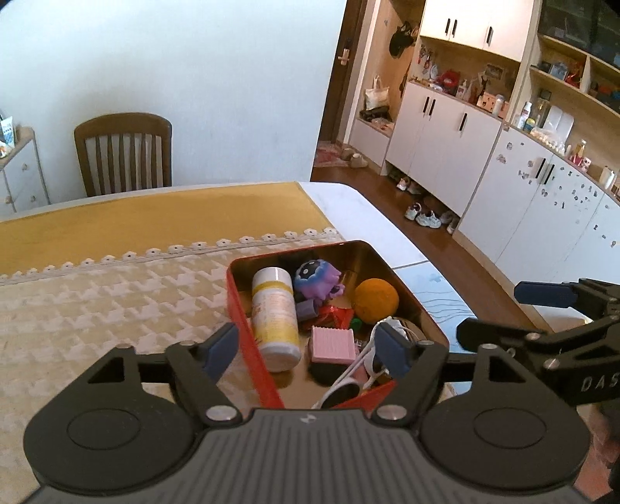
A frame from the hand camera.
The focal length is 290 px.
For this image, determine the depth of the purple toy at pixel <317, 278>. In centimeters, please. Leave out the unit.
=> 31.5
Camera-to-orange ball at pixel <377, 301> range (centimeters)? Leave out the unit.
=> 30.5
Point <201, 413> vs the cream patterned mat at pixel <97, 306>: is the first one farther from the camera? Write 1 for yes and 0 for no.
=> 0
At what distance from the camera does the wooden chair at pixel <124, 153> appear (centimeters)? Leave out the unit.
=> 91.1
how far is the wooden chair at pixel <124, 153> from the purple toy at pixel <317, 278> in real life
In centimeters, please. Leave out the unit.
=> 102.9
